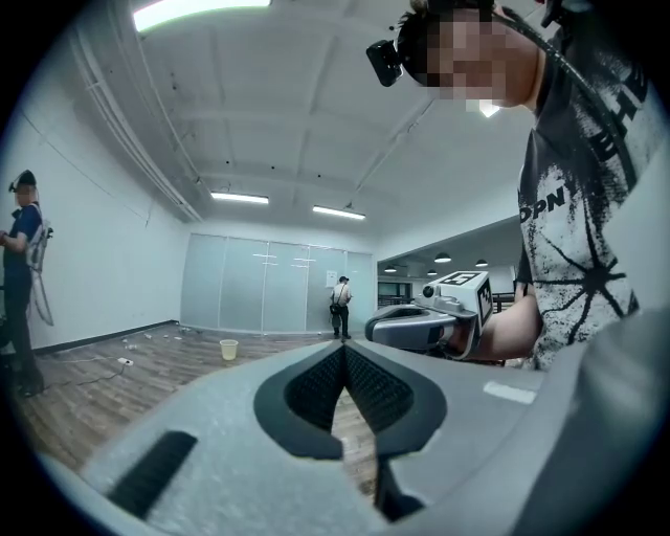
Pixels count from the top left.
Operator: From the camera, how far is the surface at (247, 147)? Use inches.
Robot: 96.2 inches
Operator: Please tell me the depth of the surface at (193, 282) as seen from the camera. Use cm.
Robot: 313.9 centimeters
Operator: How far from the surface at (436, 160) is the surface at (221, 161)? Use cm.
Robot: 459.8 centimeters
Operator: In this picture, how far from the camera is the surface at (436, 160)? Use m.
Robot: 2.578 meters
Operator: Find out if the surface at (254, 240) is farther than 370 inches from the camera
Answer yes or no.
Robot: no
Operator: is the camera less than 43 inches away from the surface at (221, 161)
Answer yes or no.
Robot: no
